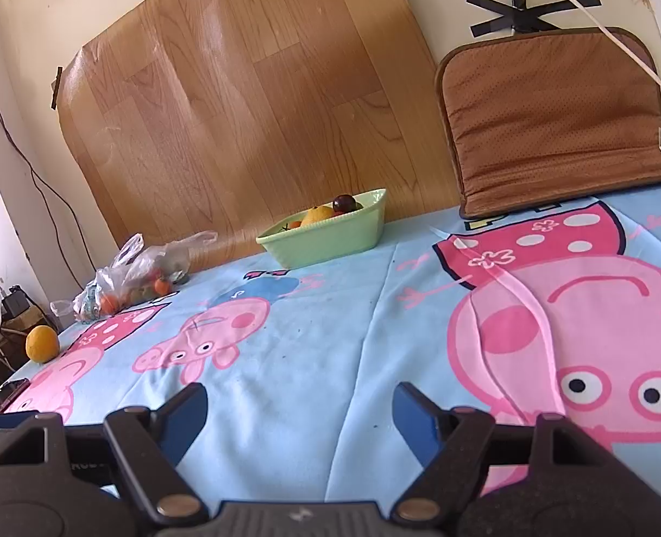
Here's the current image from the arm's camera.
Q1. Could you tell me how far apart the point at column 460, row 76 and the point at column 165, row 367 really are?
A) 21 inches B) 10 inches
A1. A)

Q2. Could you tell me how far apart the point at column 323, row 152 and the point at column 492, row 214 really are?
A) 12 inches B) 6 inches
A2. A)

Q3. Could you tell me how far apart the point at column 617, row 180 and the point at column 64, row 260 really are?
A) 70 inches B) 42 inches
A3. B)

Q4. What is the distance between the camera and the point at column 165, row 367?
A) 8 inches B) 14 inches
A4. B)

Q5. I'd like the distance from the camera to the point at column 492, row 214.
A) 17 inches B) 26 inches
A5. A)

